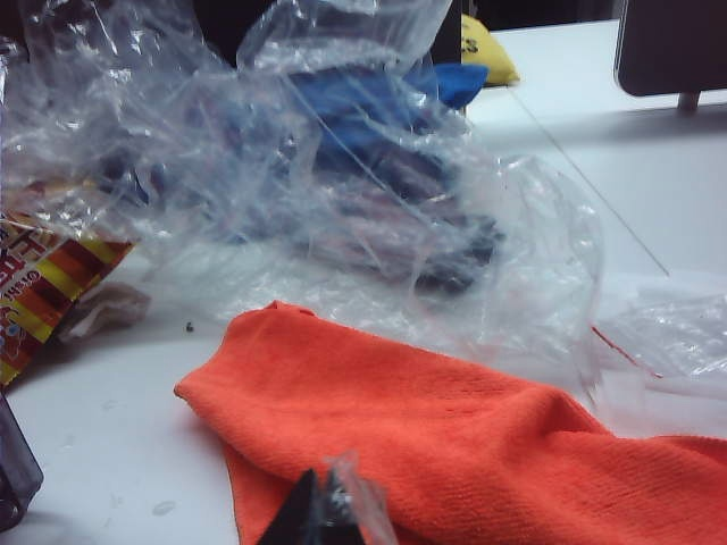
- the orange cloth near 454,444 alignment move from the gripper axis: 45 millimeters to the right and 106 millimeters down.
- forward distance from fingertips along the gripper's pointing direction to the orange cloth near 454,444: 96 millimeters.
